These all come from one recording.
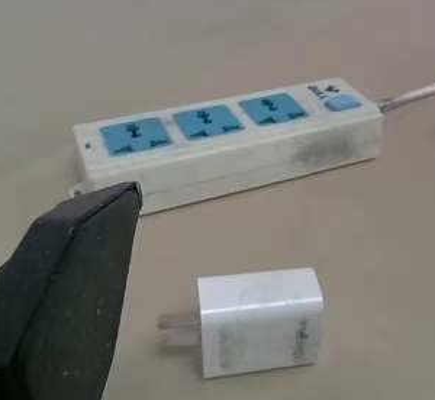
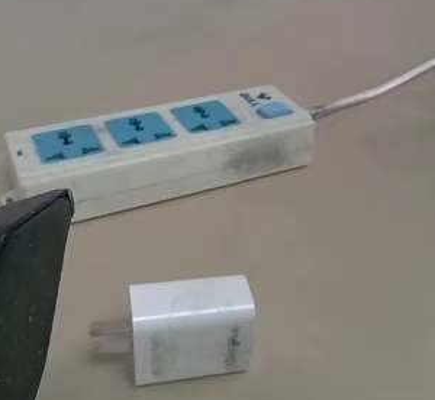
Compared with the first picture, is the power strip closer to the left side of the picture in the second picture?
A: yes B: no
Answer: A: yes
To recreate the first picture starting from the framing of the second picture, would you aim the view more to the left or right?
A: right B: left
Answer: B: left
